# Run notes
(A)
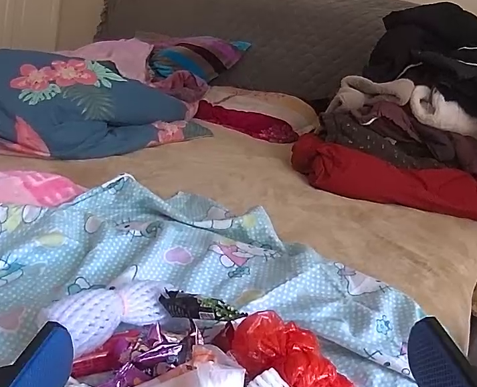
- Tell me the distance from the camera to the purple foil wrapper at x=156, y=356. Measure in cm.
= 27.0
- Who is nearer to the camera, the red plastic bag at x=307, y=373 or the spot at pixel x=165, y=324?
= red plastic bag at x=307, y=373
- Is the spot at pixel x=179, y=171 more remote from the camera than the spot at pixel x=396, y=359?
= yes
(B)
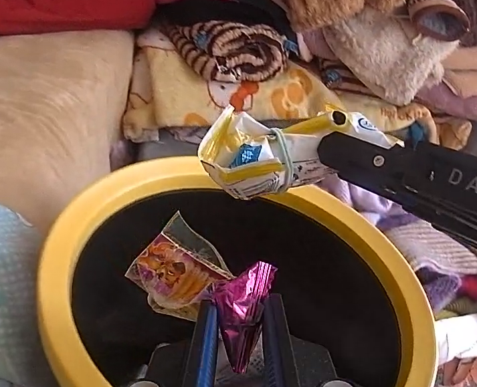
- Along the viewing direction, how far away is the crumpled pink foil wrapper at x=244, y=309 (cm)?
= 11.7
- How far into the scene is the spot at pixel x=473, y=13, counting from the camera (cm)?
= 71.2
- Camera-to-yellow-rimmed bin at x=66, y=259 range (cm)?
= 23.3
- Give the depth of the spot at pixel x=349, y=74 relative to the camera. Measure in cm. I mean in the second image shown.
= 81.2
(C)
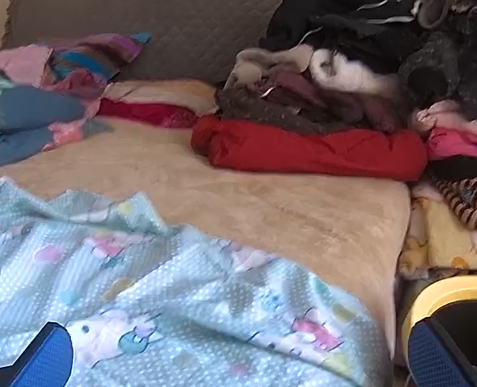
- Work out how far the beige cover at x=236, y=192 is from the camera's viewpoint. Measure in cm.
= 75.1
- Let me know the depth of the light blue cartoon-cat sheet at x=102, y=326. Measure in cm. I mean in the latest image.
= 33.0
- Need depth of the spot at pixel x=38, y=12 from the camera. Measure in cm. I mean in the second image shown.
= 61.2
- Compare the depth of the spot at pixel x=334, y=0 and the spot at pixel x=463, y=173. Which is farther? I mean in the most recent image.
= spot at pixel x=334, y=0
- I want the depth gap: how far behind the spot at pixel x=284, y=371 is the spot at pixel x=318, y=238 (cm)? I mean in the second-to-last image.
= 28.1
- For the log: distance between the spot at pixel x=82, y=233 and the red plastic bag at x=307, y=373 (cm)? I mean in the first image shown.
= 32.7
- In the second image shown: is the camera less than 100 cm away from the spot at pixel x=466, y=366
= yes
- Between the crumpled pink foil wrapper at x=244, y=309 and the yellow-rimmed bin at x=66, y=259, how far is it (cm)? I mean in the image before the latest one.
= 15.7
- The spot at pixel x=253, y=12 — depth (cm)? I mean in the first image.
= 172.3
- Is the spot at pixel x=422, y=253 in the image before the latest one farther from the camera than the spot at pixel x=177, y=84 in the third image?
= no
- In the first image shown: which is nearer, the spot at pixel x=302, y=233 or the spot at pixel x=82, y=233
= spot at pixel x=82, y=233
